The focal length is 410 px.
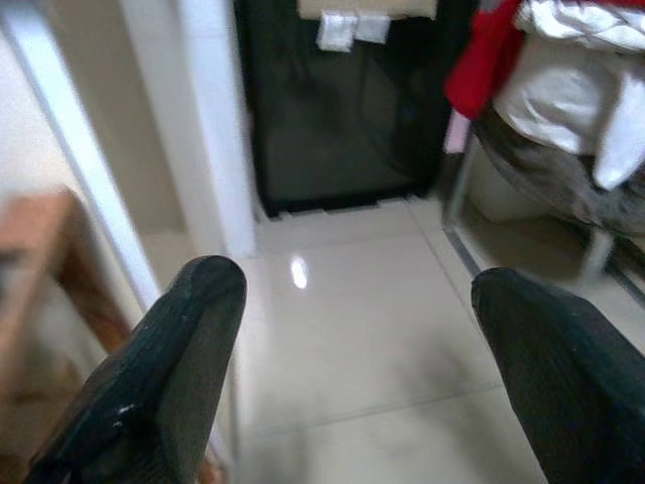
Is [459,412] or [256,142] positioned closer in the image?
[459,412]

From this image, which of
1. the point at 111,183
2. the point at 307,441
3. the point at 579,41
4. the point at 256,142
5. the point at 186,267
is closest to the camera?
the point at 186,267

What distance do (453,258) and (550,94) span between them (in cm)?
49.9

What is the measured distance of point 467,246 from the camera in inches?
43.81

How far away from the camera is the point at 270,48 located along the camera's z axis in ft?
3.010

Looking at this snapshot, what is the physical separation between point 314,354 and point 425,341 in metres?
0.249

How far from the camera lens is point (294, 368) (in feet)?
2.885

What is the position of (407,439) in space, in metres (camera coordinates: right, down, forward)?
(0.160, 0.387, 0.801)

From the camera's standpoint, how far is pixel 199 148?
2.613 feet

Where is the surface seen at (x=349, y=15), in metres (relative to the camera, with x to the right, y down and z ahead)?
(0.051, -0.492, 0.892)

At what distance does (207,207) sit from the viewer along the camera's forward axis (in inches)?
33.15

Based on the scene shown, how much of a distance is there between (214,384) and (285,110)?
1.024m

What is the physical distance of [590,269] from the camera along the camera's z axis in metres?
0.951

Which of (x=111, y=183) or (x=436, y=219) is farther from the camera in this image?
(x=436, y=219)

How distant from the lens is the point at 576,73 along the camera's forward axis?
2.072 feet

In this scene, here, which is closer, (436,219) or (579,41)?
(579,41)

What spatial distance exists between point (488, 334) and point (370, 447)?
0.791 metres

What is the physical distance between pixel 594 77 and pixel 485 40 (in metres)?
0.207

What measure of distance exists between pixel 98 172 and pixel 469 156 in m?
0.921

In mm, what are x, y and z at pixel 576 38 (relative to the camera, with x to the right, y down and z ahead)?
(362, -292, 589)

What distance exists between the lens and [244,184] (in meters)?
0.964

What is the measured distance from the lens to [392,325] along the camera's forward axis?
0.944m

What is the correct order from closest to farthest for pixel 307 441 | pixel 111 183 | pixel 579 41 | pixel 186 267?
pixel 186 267
pixel 111 183
pixel 579 41
pixel 307 441
